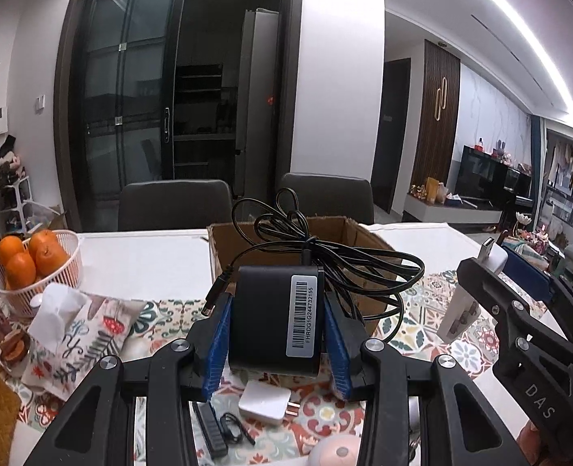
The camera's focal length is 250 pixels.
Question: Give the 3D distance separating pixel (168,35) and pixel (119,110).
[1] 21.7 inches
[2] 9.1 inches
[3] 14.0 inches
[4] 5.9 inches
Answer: [1] 21.7 inches

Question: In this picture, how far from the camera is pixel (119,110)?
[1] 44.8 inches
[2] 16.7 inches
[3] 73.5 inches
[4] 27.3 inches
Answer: [1] 44.8 inches

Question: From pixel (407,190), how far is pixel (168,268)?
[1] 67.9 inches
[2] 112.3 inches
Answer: [2] 112.3 inches

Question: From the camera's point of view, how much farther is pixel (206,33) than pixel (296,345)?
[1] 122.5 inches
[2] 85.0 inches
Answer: [2] 85.0 inches

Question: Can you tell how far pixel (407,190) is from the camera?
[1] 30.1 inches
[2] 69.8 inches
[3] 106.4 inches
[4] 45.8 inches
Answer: [3] 106.4 inches

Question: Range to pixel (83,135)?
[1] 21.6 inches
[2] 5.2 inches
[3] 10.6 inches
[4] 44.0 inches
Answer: [4] 44.0 inches

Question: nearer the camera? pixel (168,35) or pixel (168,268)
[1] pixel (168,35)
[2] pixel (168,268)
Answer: [2] pixel (168,268)

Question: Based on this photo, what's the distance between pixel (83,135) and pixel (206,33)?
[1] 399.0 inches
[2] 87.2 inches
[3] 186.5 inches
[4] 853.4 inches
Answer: [2] 87.2 inches

